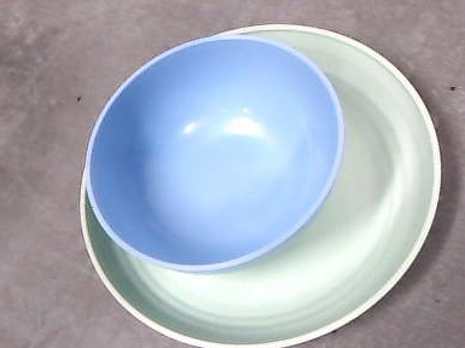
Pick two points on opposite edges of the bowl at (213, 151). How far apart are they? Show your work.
True span ≈ 13.7 cm
Opposite edges: (121, 246), (308, 59)
Span in the image = √((308 − 121)² + (246 − 59)²) = 264 px
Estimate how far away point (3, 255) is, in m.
0.365
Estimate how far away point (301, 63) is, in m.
0.285
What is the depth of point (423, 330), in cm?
27.4
